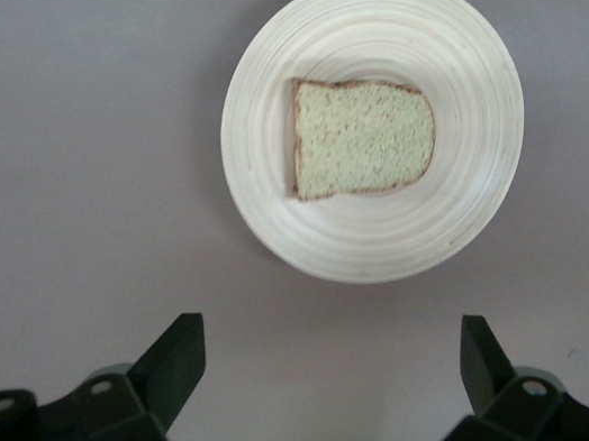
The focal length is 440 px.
- What left-right and up-down translation of the end effector aligns it with the stiff plate at (469,194), leaving depth alone in metres? Count left and up as positive.
= [-0.128, +0.015]
- How far in front of the end effector tip, along its axis, is the stiff plate at (469,194) in metres?
= 0.312
